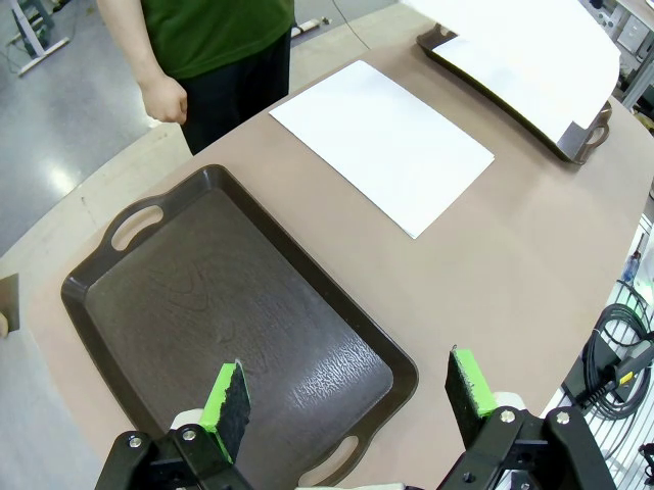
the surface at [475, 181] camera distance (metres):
0.521
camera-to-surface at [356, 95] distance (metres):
0.577
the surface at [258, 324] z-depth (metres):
0.420
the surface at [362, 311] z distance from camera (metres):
0.408
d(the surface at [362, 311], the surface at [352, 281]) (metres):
0.054
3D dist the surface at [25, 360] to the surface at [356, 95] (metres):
1.565
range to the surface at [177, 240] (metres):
0.456
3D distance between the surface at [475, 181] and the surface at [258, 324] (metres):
0.373
